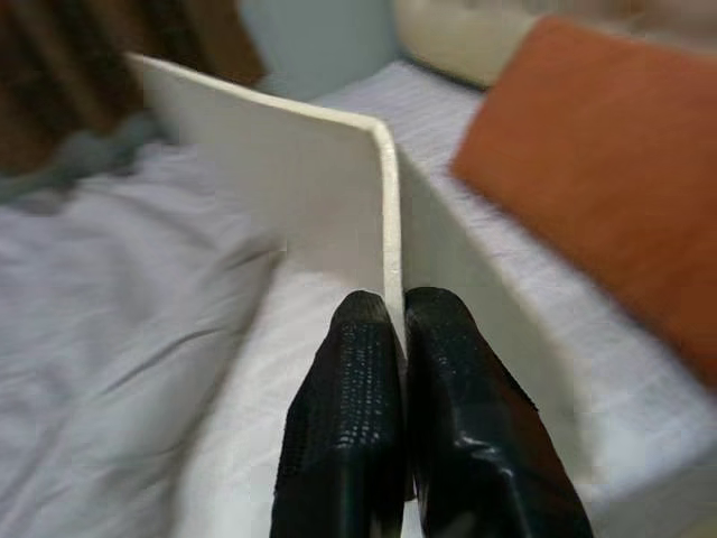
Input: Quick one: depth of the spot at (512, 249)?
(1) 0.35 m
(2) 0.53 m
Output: 2
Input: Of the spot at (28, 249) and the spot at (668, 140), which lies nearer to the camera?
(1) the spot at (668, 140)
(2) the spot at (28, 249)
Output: 1
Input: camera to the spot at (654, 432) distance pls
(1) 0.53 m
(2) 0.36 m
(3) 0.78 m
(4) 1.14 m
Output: 2
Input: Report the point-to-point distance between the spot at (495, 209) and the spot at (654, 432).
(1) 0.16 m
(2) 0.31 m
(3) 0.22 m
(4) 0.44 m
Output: 2
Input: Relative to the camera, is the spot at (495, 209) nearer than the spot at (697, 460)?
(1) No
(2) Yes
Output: 1
